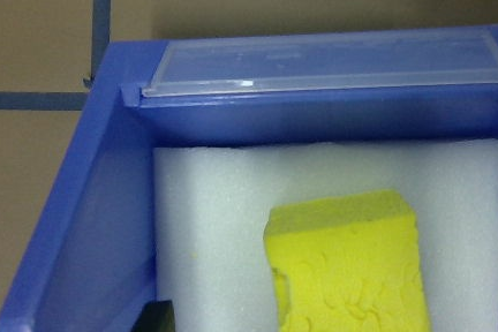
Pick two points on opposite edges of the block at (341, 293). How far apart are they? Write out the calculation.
Actual span ≈ 5.4 cm
Opposite edges: (278, 302), (422, 283)
Span in the image = √((422 − 278)² + (302 − 283)²) = 145 px
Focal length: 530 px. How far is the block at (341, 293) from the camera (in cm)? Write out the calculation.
Distance from the camera = focal length × actual span / span in the image = 530 × 5.4 / 145 = 19.7 cm
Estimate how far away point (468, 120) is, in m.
0.243
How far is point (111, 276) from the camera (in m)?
0.213
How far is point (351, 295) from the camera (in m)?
0.199
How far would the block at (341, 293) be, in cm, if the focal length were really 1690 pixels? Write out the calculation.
Distance from the camera = focal length × actual span / span in the image = 1690 × 5.4 / 145 = 62.9 cm
